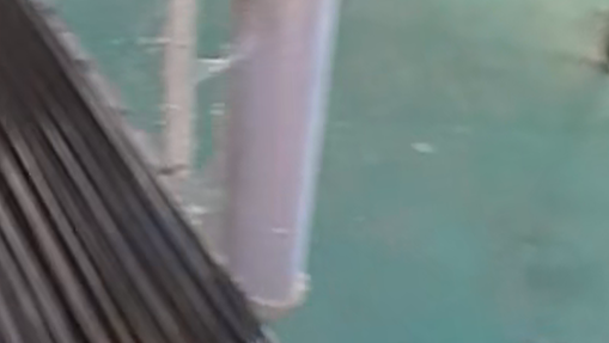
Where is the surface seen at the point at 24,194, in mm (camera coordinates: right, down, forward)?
(-362, 30, 1217)

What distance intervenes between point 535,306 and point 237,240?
89.3 cm

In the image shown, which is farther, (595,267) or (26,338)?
(595,267)

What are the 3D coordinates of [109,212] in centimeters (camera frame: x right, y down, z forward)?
(-24.4, 5.1, 118.6)

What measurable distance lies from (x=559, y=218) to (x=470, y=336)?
1.060 feet

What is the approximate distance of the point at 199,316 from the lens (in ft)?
3.581

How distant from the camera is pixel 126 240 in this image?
46.02 inches

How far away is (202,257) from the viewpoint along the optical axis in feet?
3.690

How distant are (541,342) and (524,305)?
0.238ft

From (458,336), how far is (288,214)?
836 mm

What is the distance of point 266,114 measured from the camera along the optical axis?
89.6 centimetres

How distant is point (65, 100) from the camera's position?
128.3 centimetres

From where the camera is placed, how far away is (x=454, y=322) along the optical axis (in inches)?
68.64

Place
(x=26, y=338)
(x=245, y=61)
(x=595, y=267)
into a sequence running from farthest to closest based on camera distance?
(x=595, y=267) → (x=26, y=338) → (x=245, y=61)

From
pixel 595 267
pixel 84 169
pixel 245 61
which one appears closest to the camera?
pixel 245 61

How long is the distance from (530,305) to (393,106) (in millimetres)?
482

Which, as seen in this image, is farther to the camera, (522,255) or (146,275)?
(522,255)

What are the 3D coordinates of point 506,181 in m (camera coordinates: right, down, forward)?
(0.397, 0.018, 1.926)

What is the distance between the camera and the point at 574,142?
196.9cm

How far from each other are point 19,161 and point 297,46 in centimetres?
59.0

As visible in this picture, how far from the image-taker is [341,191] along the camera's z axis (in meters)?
1.887

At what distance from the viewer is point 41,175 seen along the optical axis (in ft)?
4.007

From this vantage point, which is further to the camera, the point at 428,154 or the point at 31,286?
the point at 428,154
